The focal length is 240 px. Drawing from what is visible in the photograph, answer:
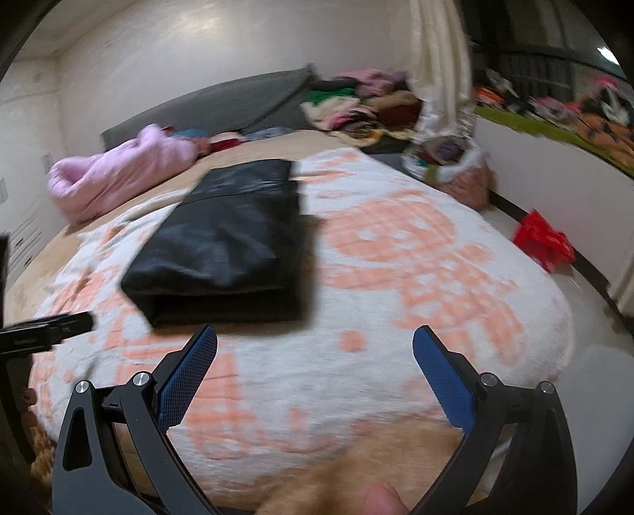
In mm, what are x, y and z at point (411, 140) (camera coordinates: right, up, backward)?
(684, 874, -1496)

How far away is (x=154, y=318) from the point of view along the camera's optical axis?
0.741 feet

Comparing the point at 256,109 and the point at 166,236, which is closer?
the point at 166,236

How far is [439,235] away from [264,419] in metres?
0.320

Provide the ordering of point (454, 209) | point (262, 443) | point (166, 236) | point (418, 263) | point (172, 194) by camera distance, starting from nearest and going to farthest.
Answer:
point (262, 443) → point (166, 236) → point (418, 263) → point (454, 209) → point (172, 194)

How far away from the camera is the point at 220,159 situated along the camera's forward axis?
1236mm

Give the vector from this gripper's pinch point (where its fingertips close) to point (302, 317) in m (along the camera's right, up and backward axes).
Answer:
(-0.015, -0.018, -0.107)

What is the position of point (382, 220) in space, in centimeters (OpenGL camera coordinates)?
(10.4, 6.6, -36.9)

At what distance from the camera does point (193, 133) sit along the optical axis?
1.353 m

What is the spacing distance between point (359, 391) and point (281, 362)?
2.86 inches

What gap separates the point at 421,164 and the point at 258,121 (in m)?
1.379

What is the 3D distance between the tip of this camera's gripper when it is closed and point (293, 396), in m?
0.089

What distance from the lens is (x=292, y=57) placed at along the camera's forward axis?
1679mm

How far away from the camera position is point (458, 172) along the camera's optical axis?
3.855 feet

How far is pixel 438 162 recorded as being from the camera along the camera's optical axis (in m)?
1.267

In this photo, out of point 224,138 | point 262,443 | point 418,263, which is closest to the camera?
point 262,443

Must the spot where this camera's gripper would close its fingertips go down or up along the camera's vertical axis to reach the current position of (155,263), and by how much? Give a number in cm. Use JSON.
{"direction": "up", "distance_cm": 3.5}

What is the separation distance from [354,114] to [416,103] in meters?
0.527

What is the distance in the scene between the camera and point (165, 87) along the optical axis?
1557 millimetres

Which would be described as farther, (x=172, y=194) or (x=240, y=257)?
(x=172, y=194)

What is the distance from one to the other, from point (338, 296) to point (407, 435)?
0.505 feet

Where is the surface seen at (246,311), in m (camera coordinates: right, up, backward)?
(-0.068, -0.048, -0.226)

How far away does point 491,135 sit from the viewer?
1.198m

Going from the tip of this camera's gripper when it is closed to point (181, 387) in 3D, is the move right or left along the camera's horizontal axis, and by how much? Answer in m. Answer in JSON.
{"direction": "left", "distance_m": 0.050}

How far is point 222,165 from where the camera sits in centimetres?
104.8

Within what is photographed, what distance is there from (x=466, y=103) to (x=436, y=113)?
26.3cm

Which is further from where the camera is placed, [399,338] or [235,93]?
[235,93]
